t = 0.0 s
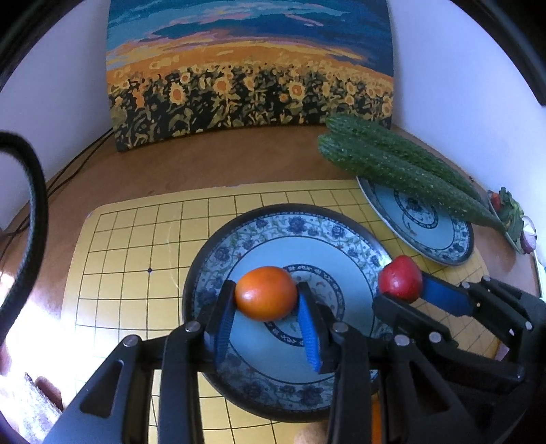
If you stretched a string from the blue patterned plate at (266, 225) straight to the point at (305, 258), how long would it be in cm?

3.8

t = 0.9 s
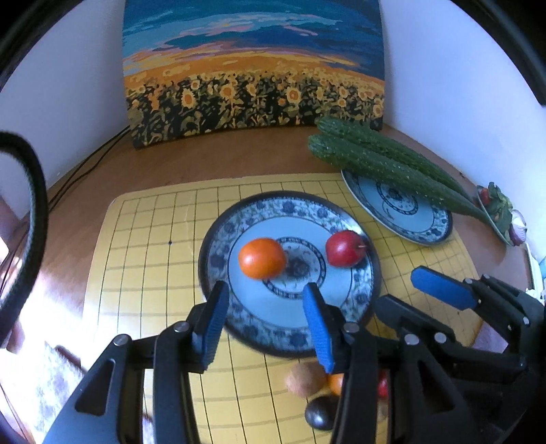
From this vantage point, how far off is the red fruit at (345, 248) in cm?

15.0

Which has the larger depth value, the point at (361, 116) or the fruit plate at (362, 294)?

point at (361, 116)

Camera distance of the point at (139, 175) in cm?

24.3

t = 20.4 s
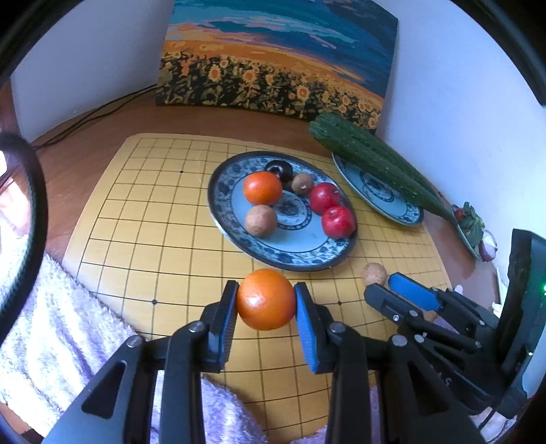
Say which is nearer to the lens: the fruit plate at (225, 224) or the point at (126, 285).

point at (126, 285)

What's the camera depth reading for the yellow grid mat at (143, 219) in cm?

15.7

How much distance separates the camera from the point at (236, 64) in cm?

28.2

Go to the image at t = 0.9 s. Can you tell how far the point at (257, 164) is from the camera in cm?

25.8

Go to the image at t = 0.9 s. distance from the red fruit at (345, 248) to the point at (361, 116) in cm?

34.4

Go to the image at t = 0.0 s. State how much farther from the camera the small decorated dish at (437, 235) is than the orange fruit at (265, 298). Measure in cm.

6.7

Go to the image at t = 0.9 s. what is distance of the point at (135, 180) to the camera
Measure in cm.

23.6

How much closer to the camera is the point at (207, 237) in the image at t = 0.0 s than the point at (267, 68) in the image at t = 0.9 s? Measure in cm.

10.2

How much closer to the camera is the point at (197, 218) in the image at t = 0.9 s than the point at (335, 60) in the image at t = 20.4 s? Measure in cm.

10.5

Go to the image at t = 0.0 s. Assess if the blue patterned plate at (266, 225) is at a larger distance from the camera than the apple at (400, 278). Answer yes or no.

Yes.

